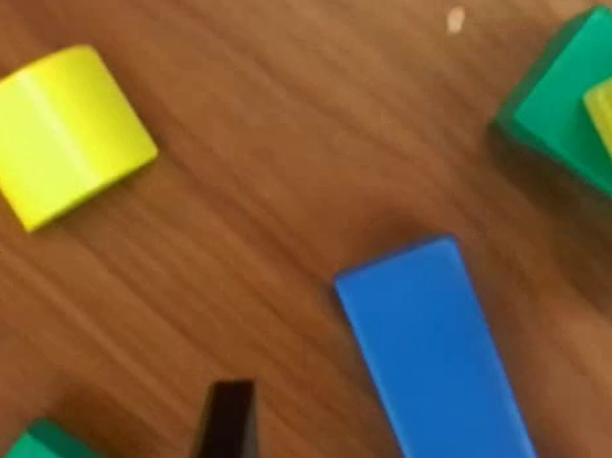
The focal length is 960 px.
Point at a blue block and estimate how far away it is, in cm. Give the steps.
Pixel: (409, 297)
Endpoints: (402, 450), (517, 405)
Span in pixels = sqrt((517 - 402)^2 + (450 - 405)^2) = 123 px
Actual span: about 2.9 cm
Distance = focal length * actual span / span in pixels = 960 * 2.9 / 123 = 22.6 cm
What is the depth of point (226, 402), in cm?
14.5
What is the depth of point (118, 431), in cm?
24.6
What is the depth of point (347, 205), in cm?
24.1
